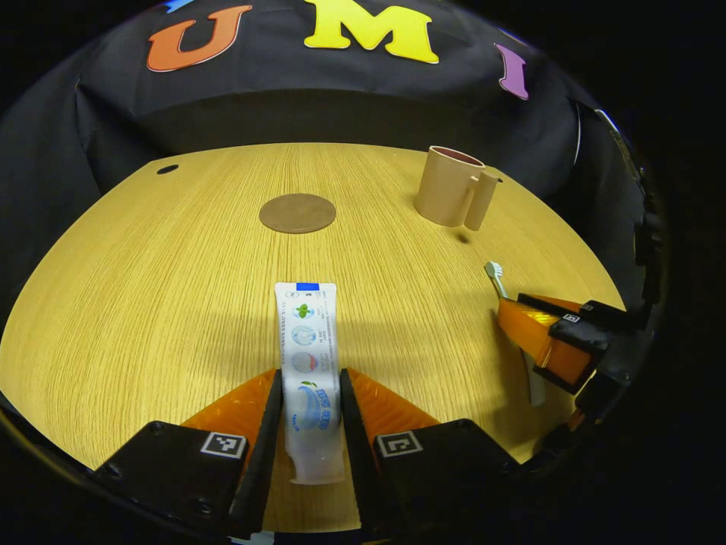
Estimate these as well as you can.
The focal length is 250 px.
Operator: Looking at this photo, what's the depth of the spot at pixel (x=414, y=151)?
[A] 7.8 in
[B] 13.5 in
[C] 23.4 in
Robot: C
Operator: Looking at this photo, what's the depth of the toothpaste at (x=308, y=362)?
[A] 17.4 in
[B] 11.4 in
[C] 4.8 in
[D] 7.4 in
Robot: C
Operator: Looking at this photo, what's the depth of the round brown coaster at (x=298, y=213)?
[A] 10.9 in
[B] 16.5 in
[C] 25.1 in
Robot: A
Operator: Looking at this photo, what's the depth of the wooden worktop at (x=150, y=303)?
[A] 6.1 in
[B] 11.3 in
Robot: A
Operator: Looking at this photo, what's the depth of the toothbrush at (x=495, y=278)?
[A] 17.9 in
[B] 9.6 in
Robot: B
